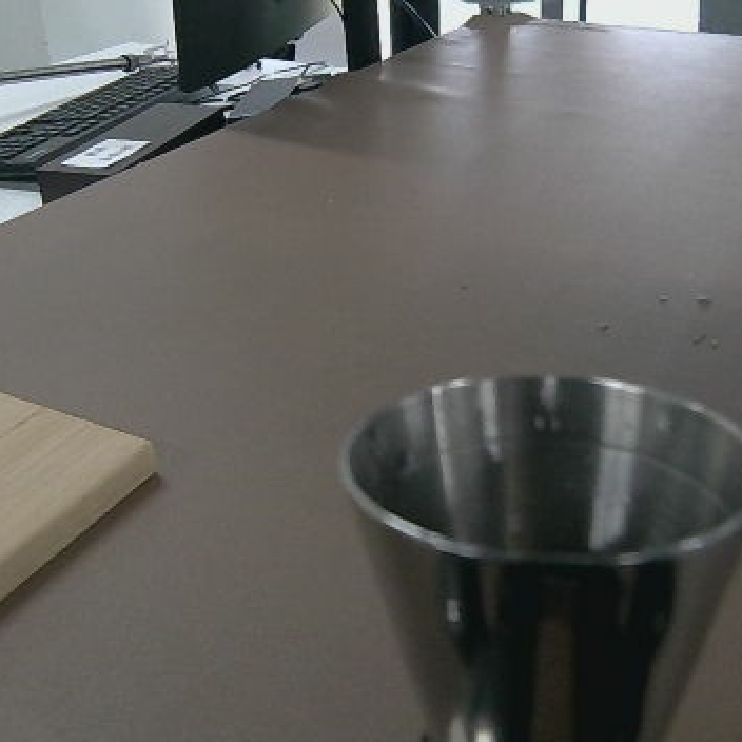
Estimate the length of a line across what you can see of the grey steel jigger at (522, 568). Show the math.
Actual span ~ 3.6 cm
Opposite edges: (376, 568), (730, 568)
Span in the image = 730 - 376 = 354 px
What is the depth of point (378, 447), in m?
0.115
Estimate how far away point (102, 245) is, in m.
0.666
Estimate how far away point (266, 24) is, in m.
1.039
